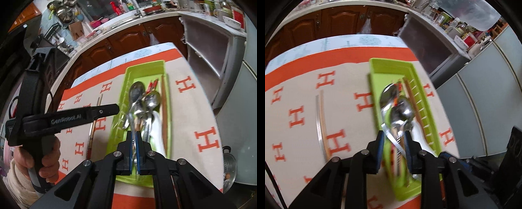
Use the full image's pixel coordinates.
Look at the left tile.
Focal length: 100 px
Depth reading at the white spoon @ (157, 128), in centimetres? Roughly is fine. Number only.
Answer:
19
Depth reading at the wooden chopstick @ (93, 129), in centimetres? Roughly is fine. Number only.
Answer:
28
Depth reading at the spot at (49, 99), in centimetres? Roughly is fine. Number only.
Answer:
48
